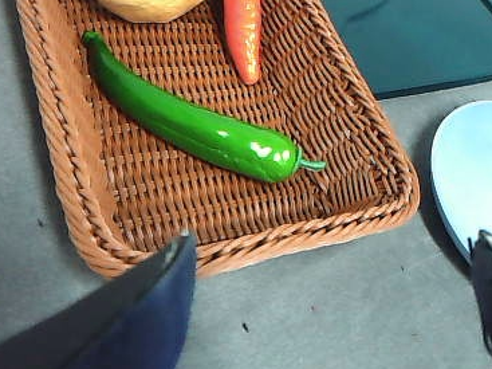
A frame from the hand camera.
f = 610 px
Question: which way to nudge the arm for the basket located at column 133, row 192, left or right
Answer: Left

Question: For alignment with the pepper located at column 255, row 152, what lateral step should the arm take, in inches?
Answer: 1.9 in to the left

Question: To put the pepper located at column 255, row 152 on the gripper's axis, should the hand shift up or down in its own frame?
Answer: Down

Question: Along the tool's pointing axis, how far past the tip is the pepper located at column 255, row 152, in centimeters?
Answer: 21.6 cm

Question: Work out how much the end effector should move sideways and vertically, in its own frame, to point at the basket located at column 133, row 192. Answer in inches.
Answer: 4.5 in to the left; 3.2 in down

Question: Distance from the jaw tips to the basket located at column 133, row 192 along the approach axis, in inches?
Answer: 7.7 in

